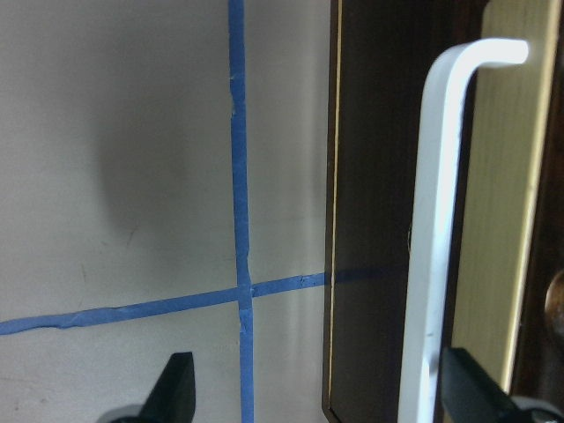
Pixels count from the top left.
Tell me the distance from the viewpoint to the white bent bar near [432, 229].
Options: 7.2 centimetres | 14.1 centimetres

14.1 centimetres

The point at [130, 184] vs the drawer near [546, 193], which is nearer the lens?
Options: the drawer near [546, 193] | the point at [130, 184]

the drawer near [546, 193]

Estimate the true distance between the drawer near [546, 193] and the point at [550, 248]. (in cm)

1.9 centimetres.

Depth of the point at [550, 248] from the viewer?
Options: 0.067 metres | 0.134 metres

0.134 metres

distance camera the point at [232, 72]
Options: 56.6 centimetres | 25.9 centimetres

25.9 centimetres

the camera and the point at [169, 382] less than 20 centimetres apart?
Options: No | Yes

Yes

